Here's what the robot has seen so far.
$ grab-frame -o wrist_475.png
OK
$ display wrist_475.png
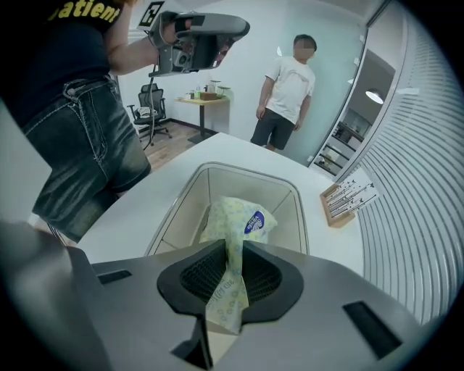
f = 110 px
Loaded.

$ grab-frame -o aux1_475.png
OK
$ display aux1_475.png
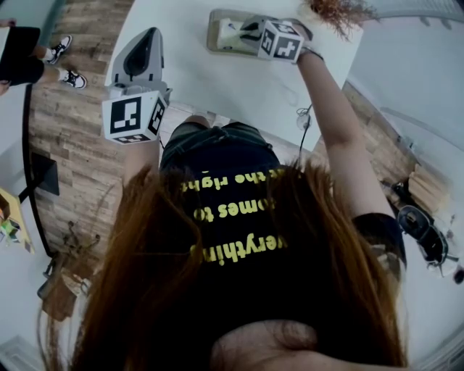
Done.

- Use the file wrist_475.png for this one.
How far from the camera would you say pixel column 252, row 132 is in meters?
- 1.62 meters
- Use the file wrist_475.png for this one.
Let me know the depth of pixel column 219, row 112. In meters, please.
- 1.64 meters
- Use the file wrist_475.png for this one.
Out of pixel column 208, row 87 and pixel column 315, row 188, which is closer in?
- pixel column 315, row 188
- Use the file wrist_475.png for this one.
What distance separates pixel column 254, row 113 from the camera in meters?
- 1.42 meters
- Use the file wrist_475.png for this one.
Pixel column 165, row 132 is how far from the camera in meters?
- 1.90 meters
